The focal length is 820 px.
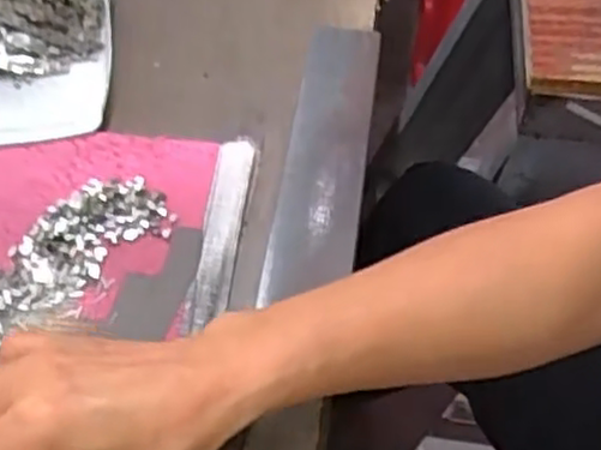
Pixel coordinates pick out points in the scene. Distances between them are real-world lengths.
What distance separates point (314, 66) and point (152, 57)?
0.112 m

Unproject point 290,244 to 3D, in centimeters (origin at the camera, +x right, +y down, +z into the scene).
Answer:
(-0.5, 1.0, 46.1)

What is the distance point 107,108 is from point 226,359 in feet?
0.734

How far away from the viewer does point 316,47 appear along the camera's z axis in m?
0.557

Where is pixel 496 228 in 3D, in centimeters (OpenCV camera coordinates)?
(9.5, 0.1, 39.9)

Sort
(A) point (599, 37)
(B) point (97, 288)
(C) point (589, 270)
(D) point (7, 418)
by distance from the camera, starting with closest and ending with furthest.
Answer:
(D) point (7, 418)
(C) point (589, 270)
(B) point (97, 288)
(A) point (599, 37)

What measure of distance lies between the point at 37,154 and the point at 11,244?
67 millimetres

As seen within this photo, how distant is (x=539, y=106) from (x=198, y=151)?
0.280 metres

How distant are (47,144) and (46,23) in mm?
102

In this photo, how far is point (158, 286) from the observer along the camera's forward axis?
1.459 feet

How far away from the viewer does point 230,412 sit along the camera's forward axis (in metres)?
0.347

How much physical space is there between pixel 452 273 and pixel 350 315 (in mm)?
52

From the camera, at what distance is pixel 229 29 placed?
0.571 meters

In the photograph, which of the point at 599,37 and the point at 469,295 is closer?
the point at 469,295

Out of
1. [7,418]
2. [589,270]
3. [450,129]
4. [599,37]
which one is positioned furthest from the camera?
[450,129]

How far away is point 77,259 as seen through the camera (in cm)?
44.9

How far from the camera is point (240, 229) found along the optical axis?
0.468m

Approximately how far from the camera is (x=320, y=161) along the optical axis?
49.9 cm

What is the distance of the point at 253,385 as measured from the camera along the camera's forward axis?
351 mm

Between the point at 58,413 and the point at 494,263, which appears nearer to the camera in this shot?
the point at 58,413

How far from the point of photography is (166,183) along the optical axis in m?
0.481

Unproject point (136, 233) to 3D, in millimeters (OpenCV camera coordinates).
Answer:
(-92, 4, 460)

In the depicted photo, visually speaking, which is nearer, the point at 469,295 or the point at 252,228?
the point at 469,295
